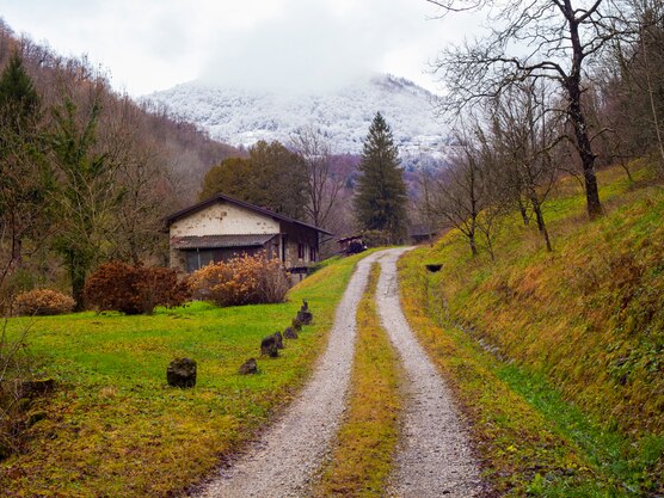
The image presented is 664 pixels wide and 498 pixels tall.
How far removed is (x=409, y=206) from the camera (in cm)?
7326

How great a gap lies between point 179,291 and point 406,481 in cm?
2023

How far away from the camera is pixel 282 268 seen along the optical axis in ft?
100

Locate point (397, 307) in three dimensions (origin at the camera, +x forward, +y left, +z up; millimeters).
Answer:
(26626, -3267, -2934)

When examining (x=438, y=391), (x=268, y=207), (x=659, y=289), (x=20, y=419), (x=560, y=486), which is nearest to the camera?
(x=560, y=486)

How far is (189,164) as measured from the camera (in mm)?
78723

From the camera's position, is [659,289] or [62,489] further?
[659,289]

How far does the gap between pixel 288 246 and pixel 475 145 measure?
63.6 ft

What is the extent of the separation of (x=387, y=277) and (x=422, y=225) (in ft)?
141

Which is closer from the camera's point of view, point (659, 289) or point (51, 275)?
point (659, 289)

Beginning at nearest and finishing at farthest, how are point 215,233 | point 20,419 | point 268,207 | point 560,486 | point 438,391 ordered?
point 560,486
point 20,419
point 438,391
point 215,233
point 268,207

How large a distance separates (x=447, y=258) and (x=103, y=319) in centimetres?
2581

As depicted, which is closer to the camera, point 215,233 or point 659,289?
point 659,289

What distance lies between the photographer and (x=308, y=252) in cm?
5486

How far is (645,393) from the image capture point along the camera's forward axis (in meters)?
8.01

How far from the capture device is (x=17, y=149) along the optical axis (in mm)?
25319

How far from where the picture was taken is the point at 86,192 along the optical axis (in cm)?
2837

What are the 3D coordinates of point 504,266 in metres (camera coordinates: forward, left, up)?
(22.50, -7.32, -0.76)

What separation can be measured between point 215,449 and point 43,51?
8647 cm

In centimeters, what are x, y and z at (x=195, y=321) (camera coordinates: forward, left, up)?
(2118, 544, -290)

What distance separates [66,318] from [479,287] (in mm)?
17632

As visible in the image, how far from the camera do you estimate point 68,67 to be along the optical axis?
1544 inches

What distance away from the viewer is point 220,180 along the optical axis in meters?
60.7
